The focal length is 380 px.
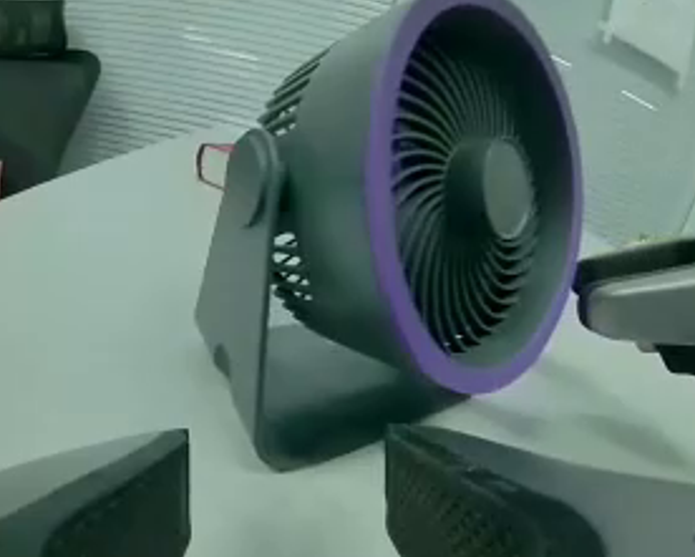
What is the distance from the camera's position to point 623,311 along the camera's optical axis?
7.32 inches

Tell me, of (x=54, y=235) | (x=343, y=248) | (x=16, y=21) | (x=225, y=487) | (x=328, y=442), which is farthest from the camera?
(x=16, y=21)

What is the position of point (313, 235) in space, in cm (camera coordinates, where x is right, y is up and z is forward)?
(-1.1, 1.4, 12.1)

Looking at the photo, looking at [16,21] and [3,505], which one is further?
[16,21]

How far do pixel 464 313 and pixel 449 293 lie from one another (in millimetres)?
14

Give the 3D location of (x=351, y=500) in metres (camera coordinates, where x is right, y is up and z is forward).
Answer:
(0.004, -0.098, 0.158)

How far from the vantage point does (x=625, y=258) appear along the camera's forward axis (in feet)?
0.729

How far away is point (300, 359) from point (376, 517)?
0.099 meters

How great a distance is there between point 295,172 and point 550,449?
0.222 meters

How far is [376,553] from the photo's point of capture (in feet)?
0.455

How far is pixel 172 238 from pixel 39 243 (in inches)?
4.49

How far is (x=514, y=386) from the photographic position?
0.873 ft

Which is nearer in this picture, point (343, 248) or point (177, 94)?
point (343, 248)

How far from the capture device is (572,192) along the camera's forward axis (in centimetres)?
18.1

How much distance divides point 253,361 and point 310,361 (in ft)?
0.295

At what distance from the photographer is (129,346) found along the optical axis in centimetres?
19.2

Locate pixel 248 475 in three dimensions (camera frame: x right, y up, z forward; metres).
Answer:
(-0.041, -0.086, 0.153)

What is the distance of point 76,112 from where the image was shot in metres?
0.717

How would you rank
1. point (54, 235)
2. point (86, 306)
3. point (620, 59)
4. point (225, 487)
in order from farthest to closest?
point (620, 59) → point (54, 235) → point (86, 306) → point (225, 487)

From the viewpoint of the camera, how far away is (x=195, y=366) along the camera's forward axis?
0.198m

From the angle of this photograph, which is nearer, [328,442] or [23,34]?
[328,442]

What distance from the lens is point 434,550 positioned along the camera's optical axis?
0.078 m

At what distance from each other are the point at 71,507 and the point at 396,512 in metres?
0.078
